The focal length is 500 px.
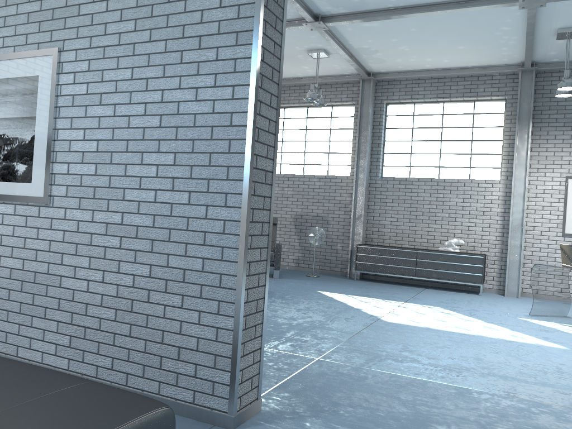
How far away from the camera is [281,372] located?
3.58 metres

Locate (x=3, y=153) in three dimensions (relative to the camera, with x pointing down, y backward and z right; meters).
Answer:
(-0.41, -3.38, -1.92)

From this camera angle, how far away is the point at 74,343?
3072 mm

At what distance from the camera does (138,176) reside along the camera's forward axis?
2.90 meters

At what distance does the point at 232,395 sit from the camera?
2583 millimetres

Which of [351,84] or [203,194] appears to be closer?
[203,194]

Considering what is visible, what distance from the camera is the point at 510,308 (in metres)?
7.26

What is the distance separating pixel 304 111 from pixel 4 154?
7839 mm

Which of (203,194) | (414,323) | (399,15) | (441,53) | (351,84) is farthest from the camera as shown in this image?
(351,84)

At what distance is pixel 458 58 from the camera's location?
8.47m

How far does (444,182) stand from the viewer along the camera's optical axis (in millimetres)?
9195

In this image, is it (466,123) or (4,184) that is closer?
(4,184)

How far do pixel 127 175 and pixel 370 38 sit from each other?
5.95 metres

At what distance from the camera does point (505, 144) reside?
8.78 m

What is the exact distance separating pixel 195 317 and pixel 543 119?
7949mm

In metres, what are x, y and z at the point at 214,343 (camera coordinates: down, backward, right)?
(0.69, -2.64, -0.38)

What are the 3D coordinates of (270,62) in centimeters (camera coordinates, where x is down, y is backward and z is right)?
(-83, -272, -9)

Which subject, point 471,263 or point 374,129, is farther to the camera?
point 374,129

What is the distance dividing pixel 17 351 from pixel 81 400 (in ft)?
5.44

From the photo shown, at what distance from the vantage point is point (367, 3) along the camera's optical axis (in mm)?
6533

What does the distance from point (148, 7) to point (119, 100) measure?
1.85 feet

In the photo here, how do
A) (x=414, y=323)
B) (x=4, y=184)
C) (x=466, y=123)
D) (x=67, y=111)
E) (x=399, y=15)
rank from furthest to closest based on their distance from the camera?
(x=466, y=123) > (x=399, y=15) > (x=414, y=323) > (x=4, y=184) > (x=67, y=111)

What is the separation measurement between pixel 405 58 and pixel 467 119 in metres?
1.72
